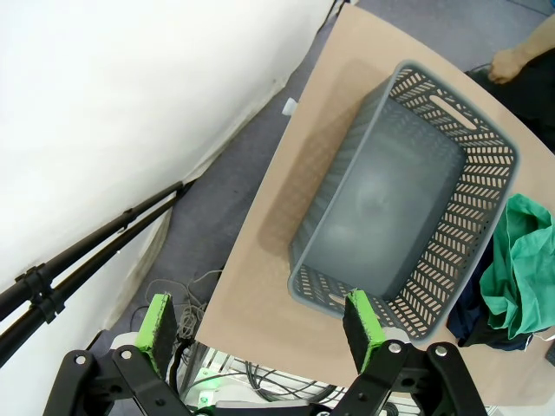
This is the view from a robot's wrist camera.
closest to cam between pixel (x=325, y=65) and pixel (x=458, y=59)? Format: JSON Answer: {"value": "pixel (x=325, y=65)"}
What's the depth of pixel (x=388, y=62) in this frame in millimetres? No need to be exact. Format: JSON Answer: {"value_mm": 425}
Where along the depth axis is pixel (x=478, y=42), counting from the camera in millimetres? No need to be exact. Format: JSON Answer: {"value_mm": 1276}
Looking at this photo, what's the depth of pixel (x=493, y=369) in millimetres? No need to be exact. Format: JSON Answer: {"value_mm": 540}
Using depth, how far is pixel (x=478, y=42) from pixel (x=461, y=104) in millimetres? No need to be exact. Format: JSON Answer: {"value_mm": 1495}
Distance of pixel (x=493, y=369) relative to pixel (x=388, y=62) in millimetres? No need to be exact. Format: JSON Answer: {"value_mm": 697}
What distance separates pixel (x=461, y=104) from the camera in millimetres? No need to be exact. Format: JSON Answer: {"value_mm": 327}
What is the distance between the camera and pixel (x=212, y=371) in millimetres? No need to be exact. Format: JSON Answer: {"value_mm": 647}
